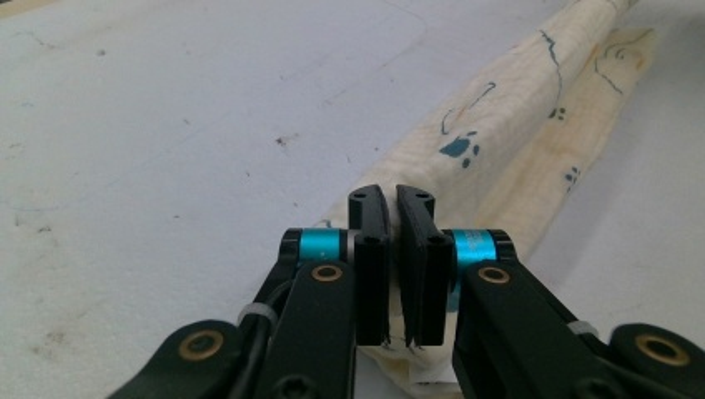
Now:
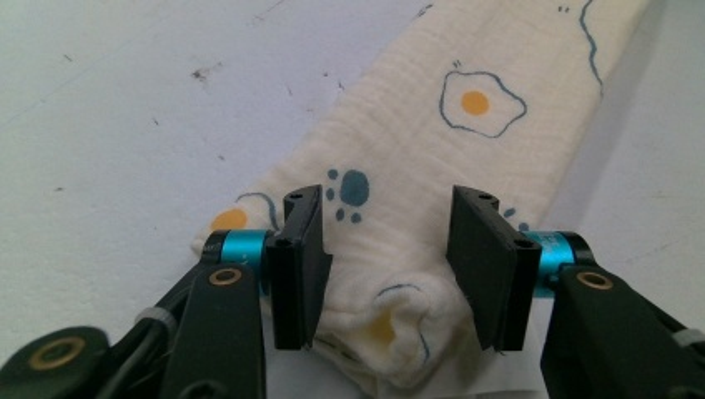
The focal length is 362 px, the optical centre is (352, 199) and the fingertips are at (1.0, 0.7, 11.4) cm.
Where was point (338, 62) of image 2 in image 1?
[386, 139]
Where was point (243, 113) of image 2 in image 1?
[313, 173]
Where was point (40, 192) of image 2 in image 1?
[163, 217]
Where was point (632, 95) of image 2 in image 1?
[618, 184]
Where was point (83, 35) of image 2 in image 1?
[198, 105]
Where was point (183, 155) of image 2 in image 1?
[267, 200]
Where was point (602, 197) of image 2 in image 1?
[588, 261]
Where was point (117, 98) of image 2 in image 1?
[220, 154]
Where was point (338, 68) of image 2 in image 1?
[386, 144]
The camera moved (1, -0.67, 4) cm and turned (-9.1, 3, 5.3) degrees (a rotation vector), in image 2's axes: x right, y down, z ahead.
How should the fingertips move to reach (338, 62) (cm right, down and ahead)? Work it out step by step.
Same point in image 1: (386, 139)
Lens distortion: small
Corrected for the turn = (386, 139) rotated by (9.1, -3, -5.3) degrees = (359, 76)
Shift in x = 359 - 338 = 21 px
Pixels from centre = 359 - 352 = 7 px
Depth = (focal length * move right - pixels from centre * move ahead) / shift = (362 * 1 - 7 * 4) / 21 = (362 - 28) / 21 = 334 / 21 = 15.9 cm
Right of the camera = (x - centre x) * depth / focal length = (338 - 352) * 15.9 / 362 = -0.6 cm
Down from the camera = (y - centre y) * depth / focal length = (62 - 199) * 15.9 / 362 = -6.0 cm
From the fingertips = (right, down, depth) - fingertips = (-0.6, -6.0, 15.9) - (1.0, 0.7, 11.4) = (-1.6, -6.7, 4.5) cm
Is that point where the fingertips would close? no
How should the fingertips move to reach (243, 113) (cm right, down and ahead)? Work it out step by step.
Same point in image 1: (313, 173)
Lens distortion: small
Corrected for the turn = (313, 173) rotated by (9.1, -3, -5.3) degrees = (287, 118)
Shift in x = 287 - 243 = 44 px
Pixels from centre = 287 - 352 = -65 px
Depth = (focal length * move right - pixels from centre * move ahead) / shift = (362 * 1 - (-65) * 4) / 44 = (362 - (-260)) / 44 = 622 / 44 = 14.1 cm
Right of the camera = (x - centre x) * depth / focal length = (243 - 352) * 14.1 / 362 = -4.2 cm
Down from the camera = (y - centre y) * depth / focal length = (113 - 199) * 14.1 / 362 = -3.3 cm
From the fingertips = (right, down, depth) - fingertips = (-4.2, -3.3, 14.1) - (1.0, 0.7, 11.4) = (-5.2, -4.0, 2.7) cm
Is that point where the fingertips would close? no
